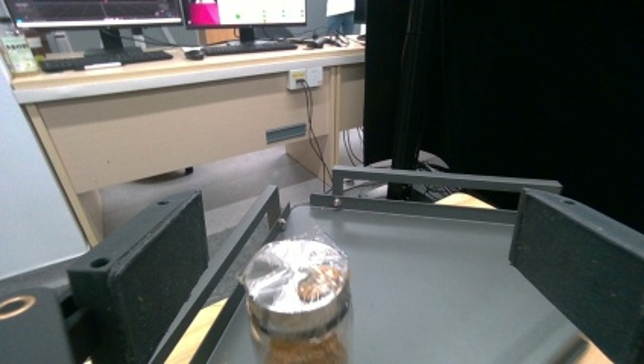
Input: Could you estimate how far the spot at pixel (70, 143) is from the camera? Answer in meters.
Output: I'd say 1.19 meters.
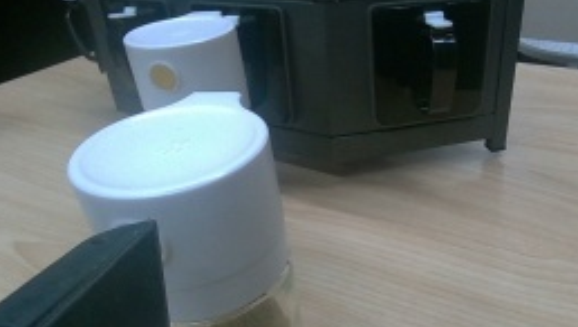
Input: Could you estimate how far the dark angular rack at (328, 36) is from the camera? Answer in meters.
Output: I'd say 0.32 meters.
